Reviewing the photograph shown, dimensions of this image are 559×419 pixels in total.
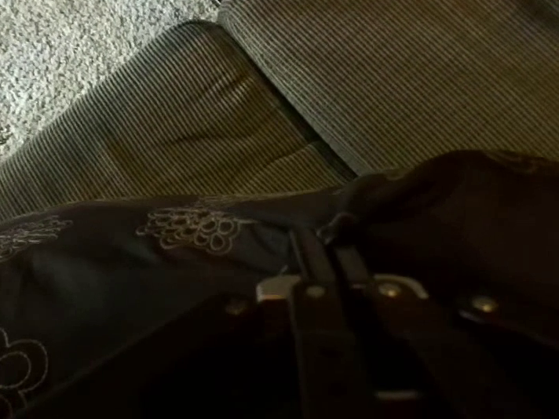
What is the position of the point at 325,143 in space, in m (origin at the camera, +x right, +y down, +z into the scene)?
(0.049, -0.073, 0.645)

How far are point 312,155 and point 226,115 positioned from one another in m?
0.106

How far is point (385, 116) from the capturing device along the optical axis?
619 millimetres

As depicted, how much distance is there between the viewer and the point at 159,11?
3.721 ft

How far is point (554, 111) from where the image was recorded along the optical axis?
2.002 ft

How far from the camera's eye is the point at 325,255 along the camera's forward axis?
0.152 metres

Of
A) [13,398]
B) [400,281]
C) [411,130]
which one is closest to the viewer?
[400,281]

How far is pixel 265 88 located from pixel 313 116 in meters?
0.064

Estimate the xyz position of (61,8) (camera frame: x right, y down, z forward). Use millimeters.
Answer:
(-457, -424, 1165)

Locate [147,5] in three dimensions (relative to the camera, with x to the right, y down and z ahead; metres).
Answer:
(-0.267, -0.413, 1.140)

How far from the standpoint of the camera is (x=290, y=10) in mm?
647

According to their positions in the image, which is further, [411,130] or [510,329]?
[411,130]

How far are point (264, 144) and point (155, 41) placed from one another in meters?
0.183

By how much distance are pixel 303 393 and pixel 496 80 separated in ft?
1.949

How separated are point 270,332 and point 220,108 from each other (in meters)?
0.545

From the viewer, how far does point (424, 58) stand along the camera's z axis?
0.626 m

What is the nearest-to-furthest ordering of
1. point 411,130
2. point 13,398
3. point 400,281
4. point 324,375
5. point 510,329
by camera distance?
point 324,375, point 510,329, point 400,281, point 13,398, point 411,130

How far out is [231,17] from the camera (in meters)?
0.668

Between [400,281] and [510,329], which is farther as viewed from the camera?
[400,281]

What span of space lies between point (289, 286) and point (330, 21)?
55.8 cm

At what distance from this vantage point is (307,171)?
2.097ft

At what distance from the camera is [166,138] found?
0.639 metres

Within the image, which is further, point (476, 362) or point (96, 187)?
point (96, 187)
